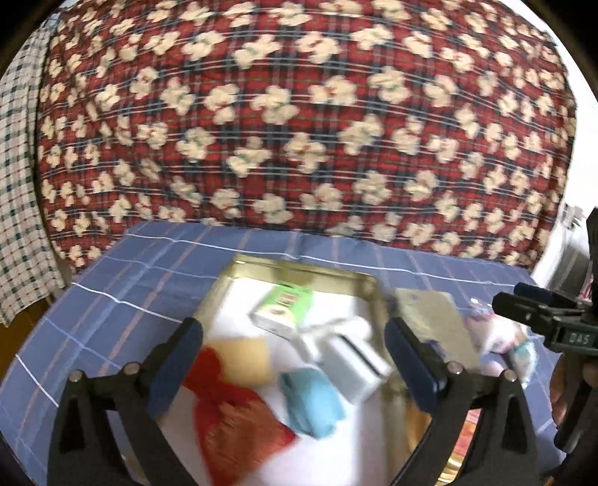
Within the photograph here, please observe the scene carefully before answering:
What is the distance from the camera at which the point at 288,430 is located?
14.1 centimetres

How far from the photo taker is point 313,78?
296 millimetres

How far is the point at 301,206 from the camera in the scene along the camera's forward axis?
44.0 cm

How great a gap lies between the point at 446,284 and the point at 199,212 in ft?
1.784

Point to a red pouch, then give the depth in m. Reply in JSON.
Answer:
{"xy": [231, 411], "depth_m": 0.118}

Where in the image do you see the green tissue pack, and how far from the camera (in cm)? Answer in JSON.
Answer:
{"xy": [282, 310], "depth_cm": 24.9}

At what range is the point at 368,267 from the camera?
1.311 feet

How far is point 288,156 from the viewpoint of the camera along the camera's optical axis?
380 mm

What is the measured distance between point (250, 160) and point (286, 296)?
10.24 inches

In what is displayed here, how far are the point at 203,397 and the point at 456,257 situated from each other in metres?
0.611

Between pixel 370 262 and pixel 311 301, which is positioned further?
pixel 370 262

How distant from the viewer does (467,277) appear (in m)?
0.407

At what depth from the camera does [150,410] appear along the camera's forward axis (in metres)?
0.051

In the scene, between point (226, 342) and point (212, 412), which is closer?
point (212, 412)

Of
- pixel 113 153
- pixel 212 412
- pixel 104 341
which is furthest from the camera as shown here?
pixel 113 153

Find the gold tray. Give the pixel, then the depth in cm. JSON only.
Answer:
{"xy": [299, 267], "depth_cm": 30.7}

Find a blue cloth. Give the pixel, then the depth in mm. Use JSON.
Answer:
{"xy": [311, 400], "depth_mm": 169}

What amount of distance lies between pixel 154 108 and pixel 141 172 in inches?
6.16

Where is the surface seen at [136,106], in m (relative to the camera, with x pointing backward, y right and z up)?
(-0.310, -0.318, 0.305)

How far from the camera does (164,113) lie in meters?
0.326

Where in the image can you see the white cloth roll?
(338, 329)

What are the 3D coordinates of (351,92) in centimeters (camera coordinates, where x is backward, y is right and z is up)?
(-30.5, 10.0, 27.5)
